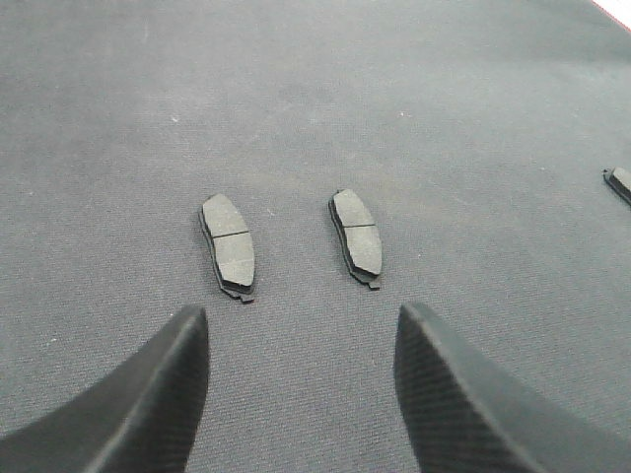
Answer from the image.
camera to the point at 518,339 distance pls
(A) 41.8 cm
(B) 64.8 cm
(A)
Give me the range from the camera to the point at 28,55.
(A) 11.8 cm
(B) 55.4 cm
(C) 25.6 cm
(B)
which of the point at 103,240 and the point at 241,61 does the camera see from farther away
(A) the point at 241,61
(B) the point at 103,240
(A)
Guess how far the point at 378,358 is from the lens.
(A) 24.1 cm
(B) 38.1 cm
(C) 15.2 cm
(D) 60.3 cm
(B)
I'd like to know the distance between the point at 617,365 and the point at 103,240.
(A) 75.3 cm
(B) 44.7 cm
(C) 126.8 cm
(B)
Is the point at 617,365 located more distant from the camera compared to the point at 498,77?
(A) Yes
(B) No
(B)
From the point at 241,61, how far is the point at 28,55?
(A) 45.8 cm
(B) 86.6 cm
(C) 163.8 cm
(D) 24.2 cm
(D)
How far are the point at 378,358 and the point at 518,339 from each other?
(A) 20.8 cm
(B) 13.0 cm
(B)
